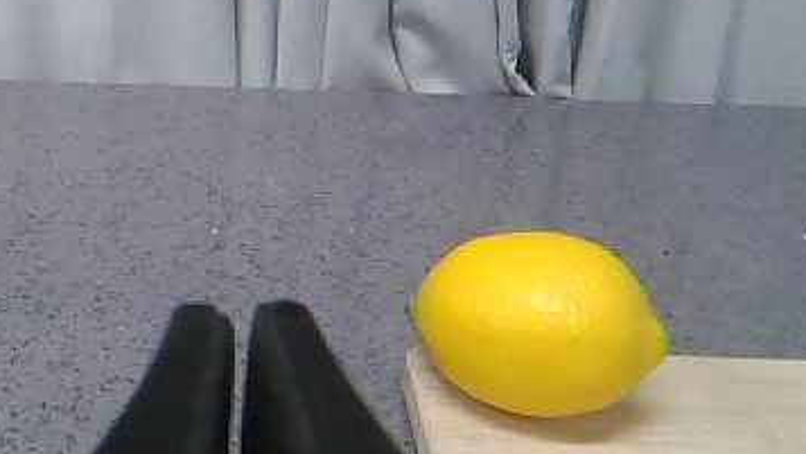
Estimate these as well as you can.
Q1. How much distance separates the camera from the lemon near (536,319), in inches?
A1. ~15.4 in

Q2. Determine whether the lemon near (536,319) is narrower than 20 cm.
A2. yes

